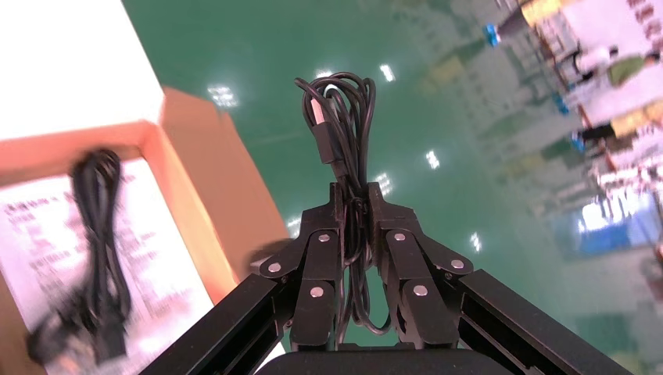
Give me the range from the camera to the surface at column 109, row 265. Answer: 33.7 cm
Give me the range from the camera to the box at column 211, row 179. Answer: 45.8 cm
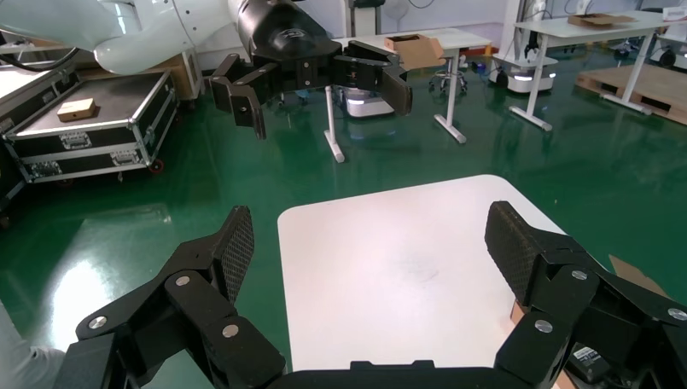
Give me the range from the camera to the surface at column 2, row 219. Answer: 212.1 cm
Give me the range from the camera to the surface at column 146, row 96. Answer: 255.5 cm
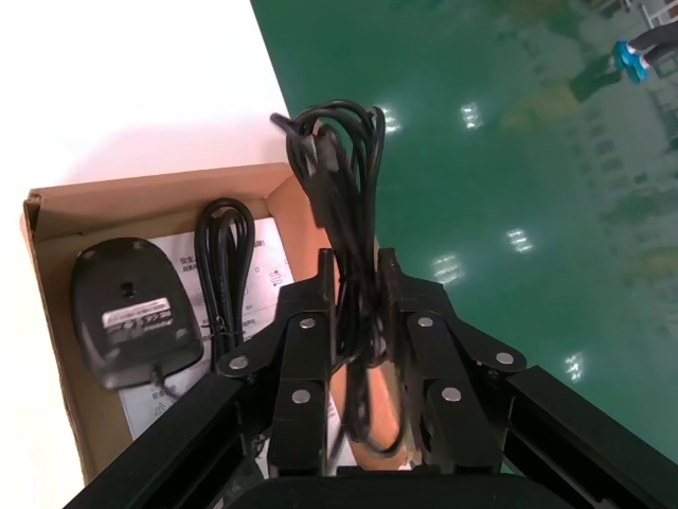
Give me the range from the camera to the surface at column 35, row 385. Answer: 25.3 cm
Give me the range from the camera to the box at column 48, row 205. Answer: 24.0 cm
